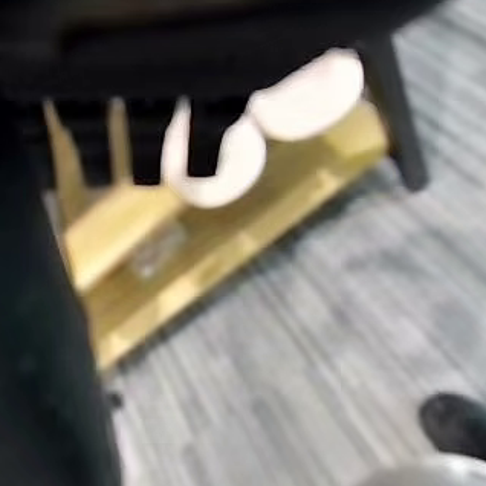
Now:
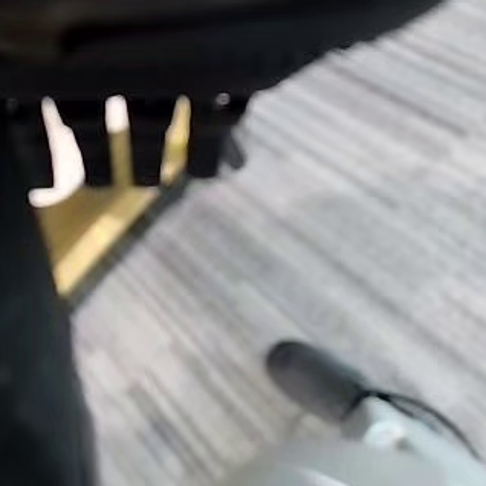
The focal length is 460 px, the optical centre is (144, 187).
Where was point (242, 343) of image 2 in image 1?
[392, 384]
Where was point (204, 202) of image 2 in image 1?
[367, 223]
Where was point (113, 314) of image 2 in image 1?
[245, 322]
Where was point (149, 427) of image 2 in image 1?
[271, 450]
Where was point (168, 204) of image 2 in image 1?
[325, 219]
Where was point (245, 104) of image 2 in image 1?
on the gripper
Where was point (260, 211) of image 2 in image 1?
[435, 242]
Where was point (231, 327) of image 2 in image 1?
[381, 366]
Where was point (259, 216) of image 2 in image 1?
[432, 247]
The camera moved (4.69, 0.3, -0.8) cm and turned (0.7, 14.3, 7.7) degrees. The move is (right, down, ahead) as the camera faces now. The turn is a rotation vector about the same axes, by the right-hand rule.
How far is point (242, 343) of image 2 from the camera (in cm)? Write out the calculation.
In image 1: (392, 384)
Lens distortion: small
Without the rotation = (392, 384) rotated by (-0.7, -14.3, -7.7) degrees = (281, 346)
Disparity in x = 281 - 242 = 39 px
Pixels from centre = 281 - 144 = 137 px
Depth = (focal length · move right - pixels from centre · move ahead) / disparity = (460 · 4.69 - 137 · (-0.8)) / 39 = (2157.4 - (-109.6)) / 39 = 2267 / 39 = 58.1 cm
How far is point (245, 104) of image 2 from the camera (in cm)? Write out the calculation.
In image 1: it moves with the camera, so can't triangulate
Depth by eye ≈ 11.4 cm
